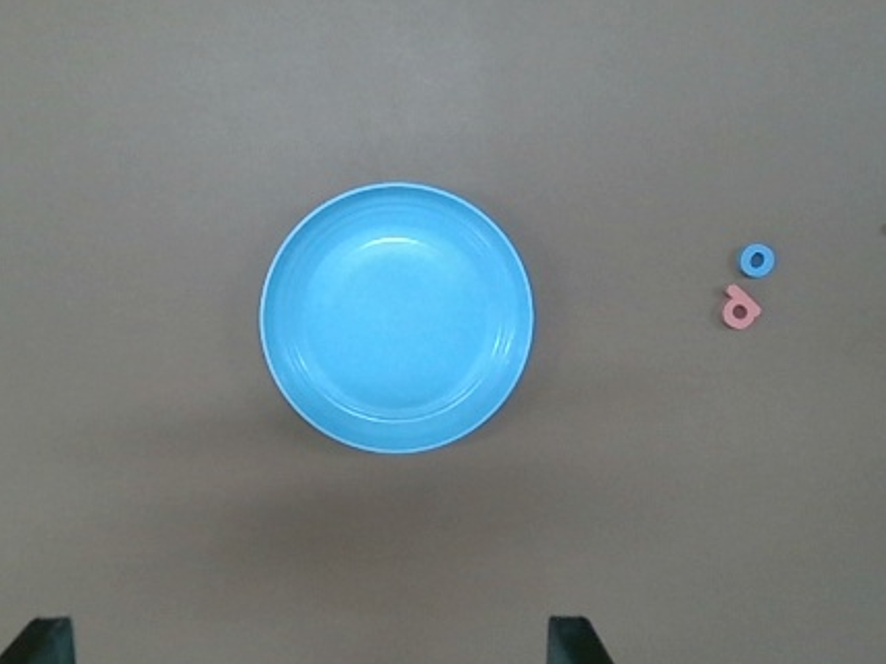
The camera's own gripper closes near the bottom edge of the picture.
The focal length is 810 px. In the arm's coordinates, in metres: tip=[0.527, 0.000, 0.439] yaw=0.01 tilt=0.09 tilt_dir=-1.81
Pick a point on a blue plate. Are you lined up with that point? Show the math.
Blue plate: pixel (396, 300)
Where the gripper would land: (363, 312)
Gap right in the picture ~ 0.025 m
Gap up in the picture ~ 0.007 m
Picture right, in the arm's axes = (cos(yaw), sin(yaw)) = (cos(0.01), sin(0.01)) = (1.000, 0.010)
Picture up, in the arm's axes = (-sin(yaw), cos(yaw)) = (-0.010, 1.000)
Move = gap right * picture right + gap up * picture up = 0.025 * (1.000, 0.010) + 0.007 * (-0.010, 1.000) = (0.025, 0.007) m
Target = tip + move = (0.527, 0.000) + (0.025, 0.007) = (0.552, 0.007) m
Length of the move = sqrt(0.025**2 + 0.007**2) = 0.026 m
Lined up (within 0.02 m)? 0.026 >= 0.02, so no
